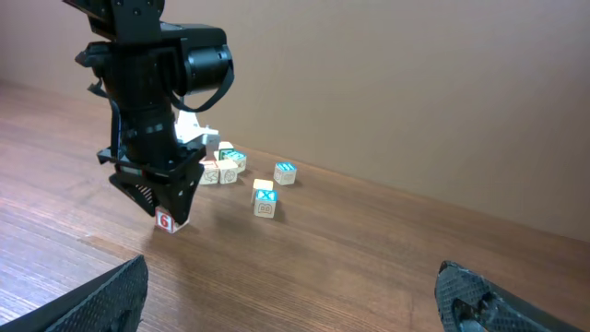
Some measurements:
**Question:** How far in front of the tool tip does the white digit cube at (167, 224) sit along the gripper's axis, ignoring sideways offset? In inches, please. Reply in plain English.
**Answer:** The along-axis distance from the fingertips to the white digit cube at (167, 224) works out to 9 in.

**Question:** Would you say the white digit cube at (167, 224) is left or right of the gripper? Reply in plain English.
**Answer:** The white digit cube at (167, 224) lies to the gripper's left.

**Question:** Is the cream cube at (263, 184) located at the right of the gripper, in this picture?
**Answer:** No.

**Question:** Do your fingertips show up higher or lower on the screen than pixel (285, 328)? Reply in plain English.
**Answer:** The fingertips are higher in the 2D image.

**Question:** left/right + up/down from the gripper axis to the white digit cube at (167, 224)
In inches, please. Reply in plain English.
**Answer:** The alignment correction needed for the white digit cube at (167, 224) in gripper coordinates is 6 in left and 6 in down.

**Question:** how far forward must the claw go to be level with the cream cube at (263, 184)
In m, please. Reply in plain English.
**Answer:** The axial distance from the jaws to the cream cube at (263, 184) is 0.34 m.

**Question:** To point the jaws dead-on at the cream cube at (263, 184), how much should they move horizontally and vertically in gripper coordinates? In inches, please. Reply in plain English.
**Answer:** To line the gripper up with the cream cube at (263, 184) in its own frame, it should move 2 in left and 6 in down.

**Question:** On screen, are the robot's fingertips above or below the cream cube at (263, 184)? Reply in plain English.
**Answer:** The robot's fingertips appear below the cream cube at (263, 184) in the photo.

